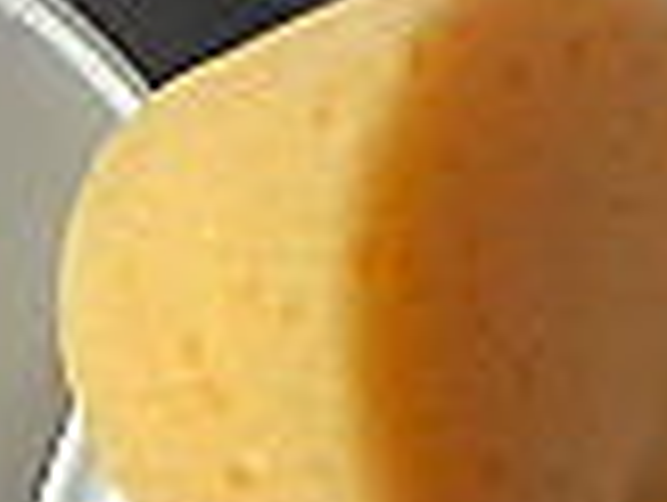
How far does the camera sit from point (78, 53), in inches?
11.4 in

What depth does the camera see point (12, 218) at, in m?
0.300 m

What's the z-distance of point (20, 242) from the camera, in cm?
30.3 cm

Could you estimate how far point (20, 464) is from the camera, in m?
0.314 m

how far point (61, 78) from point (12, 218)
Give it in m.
0.060 m

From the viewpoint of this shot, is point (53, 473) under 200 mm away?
no

